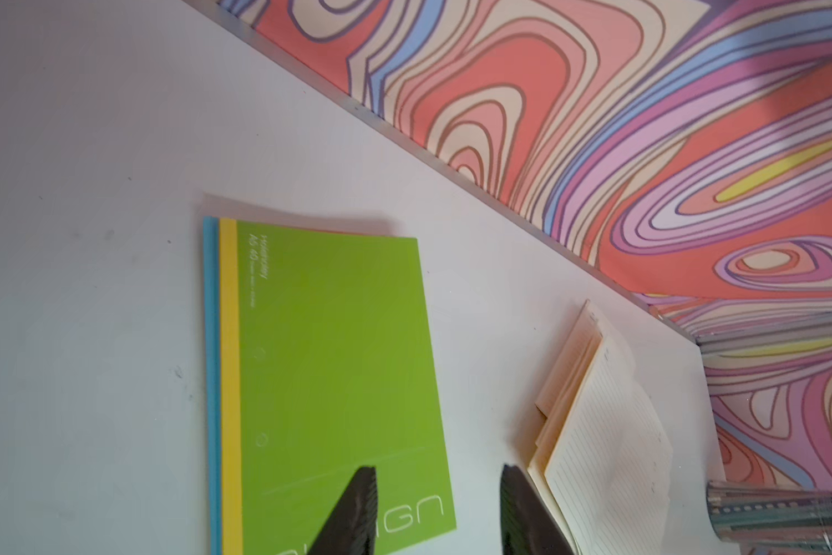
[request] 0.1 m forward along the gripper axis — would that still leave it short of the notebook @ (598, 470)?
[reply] yes
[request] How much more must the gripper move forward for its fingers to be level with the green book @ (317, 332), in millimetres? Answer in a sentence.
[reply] Along the gripper's pointing direction, the green book @ (317, 332) lies ahead of the fingertips by 146 mm.
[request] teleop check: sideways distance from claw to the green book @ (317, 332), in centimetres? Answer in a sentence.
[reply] To line the gripper up with the green book @ (317, 332), it needs to move 8.0 cm left.
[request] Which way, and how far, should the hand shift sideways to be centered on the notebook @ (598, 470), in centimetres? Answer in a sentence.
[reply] Compared with the fingertips, the notebook @ (598, 470) sits off to the side by 17.5 cm right.
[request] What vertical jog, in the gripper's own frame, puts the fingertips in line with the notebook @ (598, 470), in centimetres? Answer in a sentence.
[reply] The up/down offset of the notebook @ (598, 470) from the tool axis, in the gripper frame, is 26.9 cm down.
